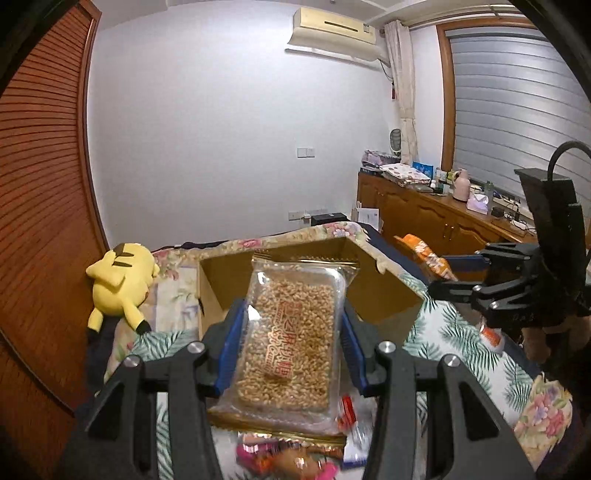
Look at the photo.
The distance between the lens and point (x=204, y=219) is 6.4 feet.
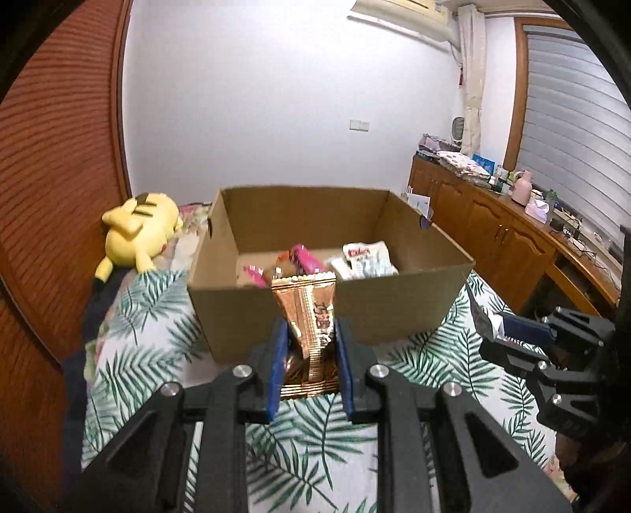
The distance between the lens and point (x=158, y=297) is 1.1 feet.
